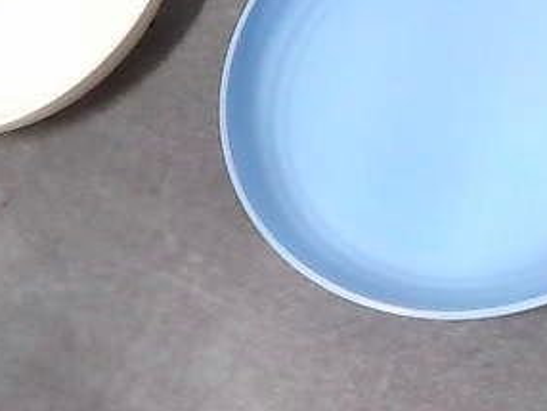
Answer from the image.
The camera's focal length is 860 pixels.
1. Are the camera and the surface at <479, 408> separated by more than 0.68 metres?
No.
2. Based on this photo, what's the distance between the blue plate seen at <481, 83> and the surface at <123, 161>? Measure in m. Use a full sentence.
The distance from the blue plate seen at <481, 83> to the surface at <123, 161> is 0.164 metres.
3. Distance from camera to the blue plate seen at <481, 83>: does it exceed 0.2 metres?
Yes.
